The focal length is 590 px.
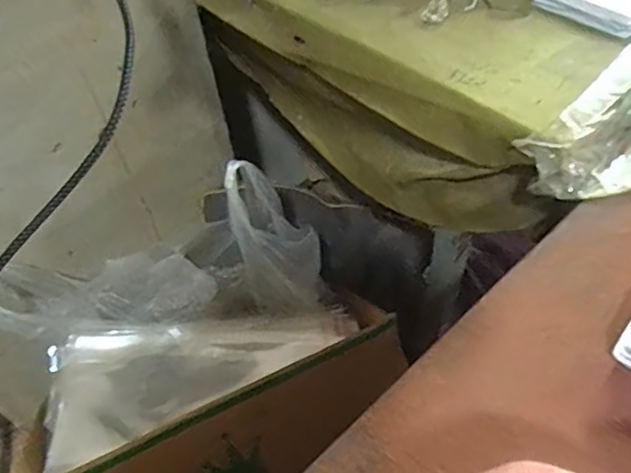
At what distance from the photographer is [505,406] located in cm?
36.0

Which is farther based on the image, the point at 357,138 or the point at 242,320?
the point at 242,320

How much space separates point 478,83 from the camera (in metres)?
0.497

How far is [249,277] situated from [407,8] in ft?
1.176

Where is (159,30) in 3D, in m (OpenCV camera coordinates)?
(-0.184, -0.244, 0.703)

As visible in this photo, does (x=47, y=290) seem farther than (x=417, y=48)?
Yes

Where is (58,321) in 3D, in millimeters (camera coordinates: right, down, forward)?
(-319, 106, 734)

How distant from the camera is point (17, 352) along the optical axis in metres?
0.746

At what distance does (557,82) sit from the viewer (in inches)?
19.54

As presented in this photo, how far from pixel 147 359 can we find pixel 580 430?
524 millimetres

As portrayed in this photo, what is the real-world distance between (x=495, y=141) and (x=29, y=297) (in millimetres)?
576

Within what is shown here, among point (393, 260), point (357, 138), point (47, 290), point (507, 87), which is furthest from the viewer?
point (393, 260)

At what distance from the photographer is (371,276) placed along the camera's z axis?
96.5cm

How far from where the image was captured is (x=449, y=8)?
573 mm

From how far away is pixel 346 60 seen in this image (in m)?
0.580

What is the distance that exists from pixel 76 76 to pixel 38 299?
0.917 ft

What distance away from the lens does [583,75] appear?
49.9cm

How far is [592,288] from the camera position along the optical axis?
0.413 meters

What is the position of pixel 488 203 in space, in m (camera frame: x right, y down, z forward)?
(0.164, -0.032, 0.565)

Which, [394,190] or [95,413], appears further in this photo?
[95,413]

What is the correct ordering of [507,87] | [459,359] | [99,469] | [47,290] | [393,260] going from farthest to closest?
[393,260], [47,290], [99,469], [507,87], [459,359]

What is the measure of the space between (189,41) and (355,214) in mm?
362

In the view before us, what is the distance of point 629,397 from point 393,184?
323 mm
